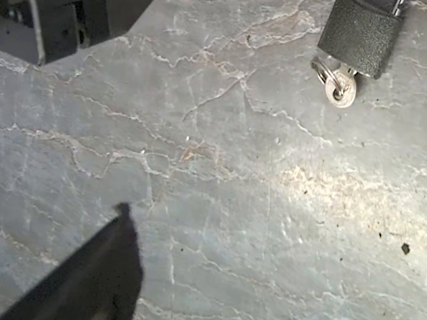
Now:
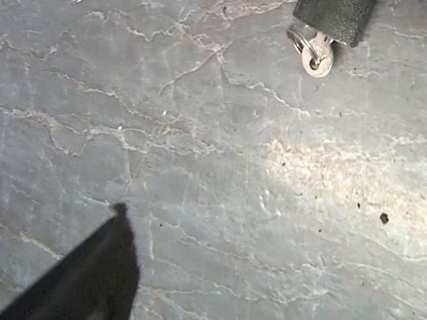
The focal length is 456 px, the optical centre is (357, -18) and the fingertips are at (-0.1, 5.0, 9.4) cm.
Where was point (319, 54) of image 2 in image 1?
[343, 85]
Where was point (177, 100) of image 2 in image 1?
[200, 126]
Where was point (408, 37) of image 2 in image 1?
out of view
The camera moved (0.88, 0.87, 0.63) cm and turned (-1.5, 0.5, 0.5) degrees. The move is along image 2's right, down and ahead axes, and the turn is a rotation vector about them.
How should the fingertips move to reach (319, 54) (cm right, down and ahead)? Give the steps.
In image 1: (343, 85)
Lens distortion: small
With the camera's turn undone = (343, 85) rotated by (1.5, -0.5, -0.5) degrees = (340, 73)
Shift in x = 340 - 319 = 21 px
Pixels from centre = 340 - 357 = -17 px
Depth = (focal length * move right - pixels from centre * move ahead) / shift = (456 * 0.88 - (-17) * 0.63) / 21 = (401.28 - (-10.71)) / 21 = 411.99 / 21 = 19.6 cm
Right of the camera: about -1.6 cm
Down from the camera: about 2.9 cm
From the fingertips = (right, down, depth) - fingertips = (-1.6, 2.9, 19.6) - (-0.1, 5.0, 9.4) = (-1.5, -2.1, 10.2) cm
Between the fingers? no
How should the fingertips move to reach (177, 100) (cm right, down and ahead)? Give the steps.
In image 1: (200, 126)
Lens distortion: small
With the camera's turn undone = (200, 126) rotated by (1.5, -0.5, -0.5) degrees = (198, 115)
Shift in x = 198 - 177 = 21 px
Pixels from centre = 198 - 357 = -159 px
Depth = (focal length * move right - pixels from centre * move ahead) / shift = (456 * 0.88 - (-159) * 0.63) / 21 = (401.28 - (-100.17)) / 21 = 501.45 / 21 = 23.9 cm
Right of the camera: about -9.5 cm
Down from the camera: about 5.8 cm
From the fingertips = (right, down, depth) - fingertips = (-9.5, 5.8, 23.9) - (-0.1, 5.0, 9.4) = (-9.4, 0.8, 14.5) cm
Between the fingers? no
